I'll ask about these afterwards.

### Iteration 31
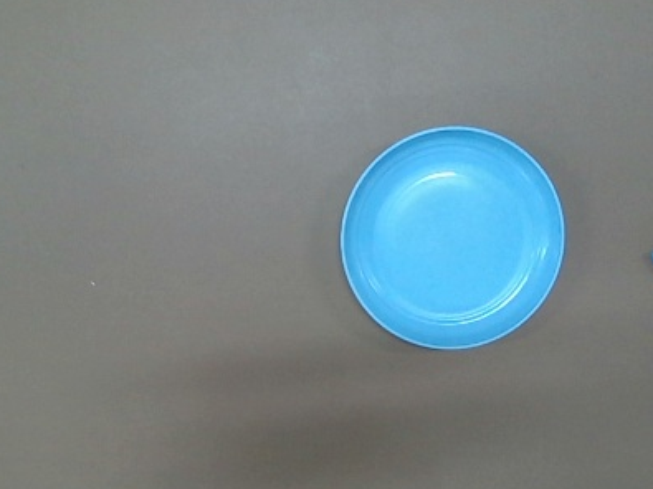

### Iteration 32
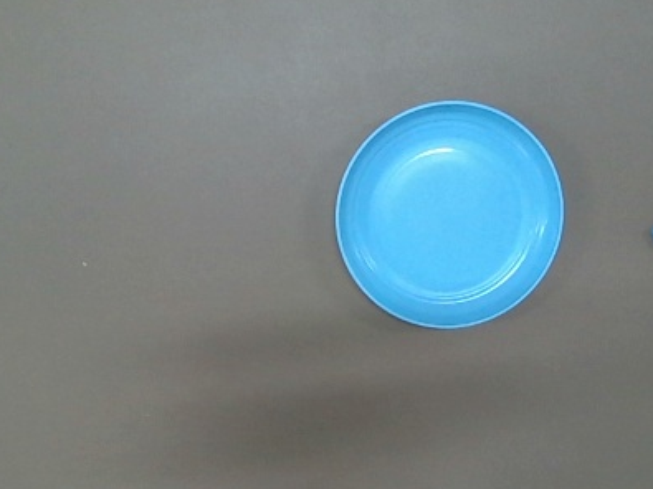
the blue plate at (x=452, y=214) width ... 20 centimeters
